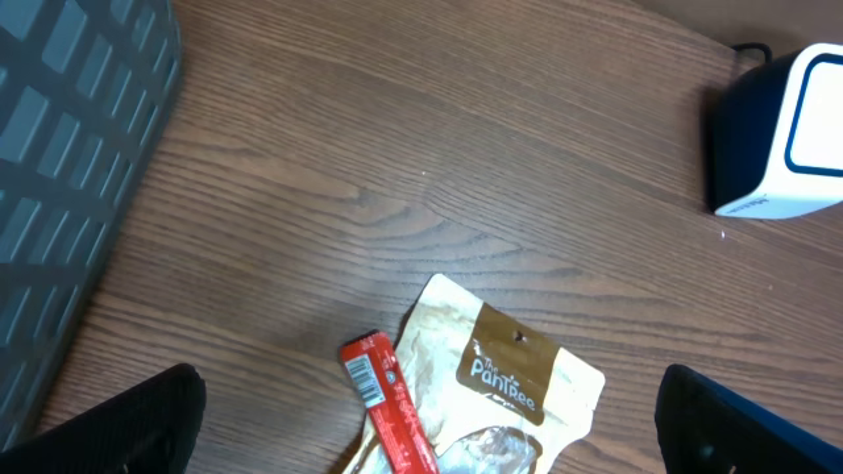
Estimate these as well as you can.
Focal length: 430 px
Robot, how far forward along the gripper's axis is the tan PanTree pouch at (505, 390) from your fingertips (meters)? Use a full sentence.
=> The forward distance from the fingertips along the gripper's pointing direction to the tan PanTree pouch at (505, 390) is 0.144 m.
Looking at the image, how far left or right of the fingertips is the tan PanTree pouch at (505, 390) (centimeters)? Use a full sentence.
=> Taken left-right from the claw, the tan PanTree pouch at (505, 390) is located 5.5 cm right.
